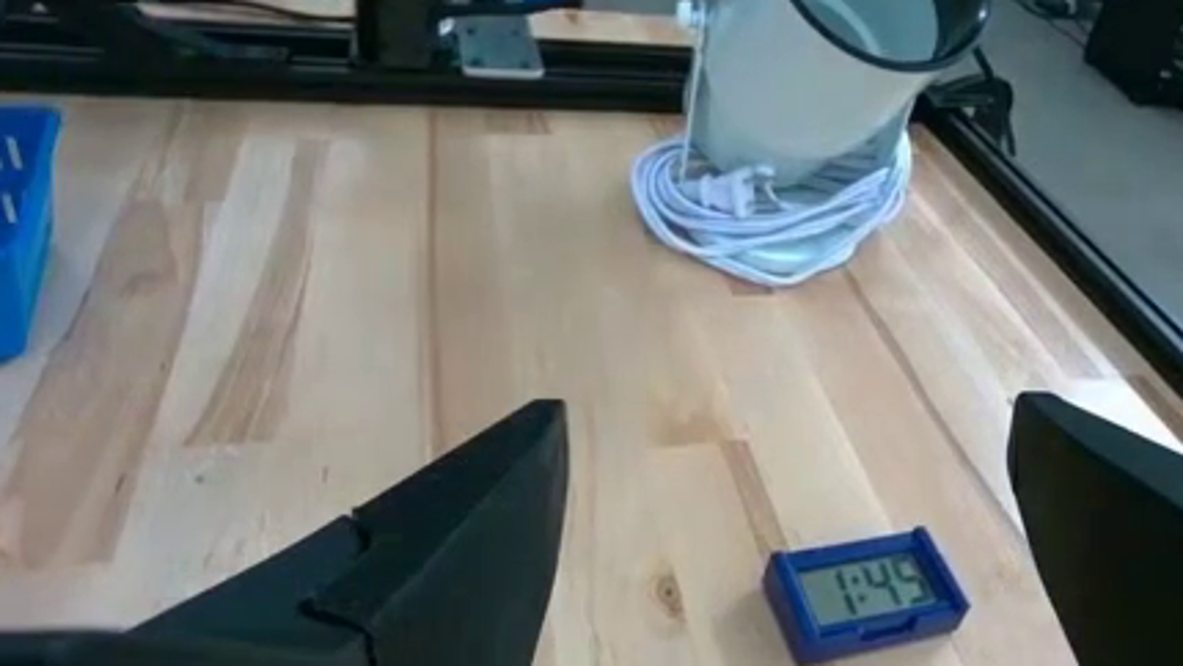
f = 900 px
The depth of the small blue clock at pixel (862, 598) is 302 mm.
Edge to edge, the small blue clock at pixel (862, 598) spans 35 mm.
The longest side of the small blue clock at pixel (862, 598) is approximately 63 mm.
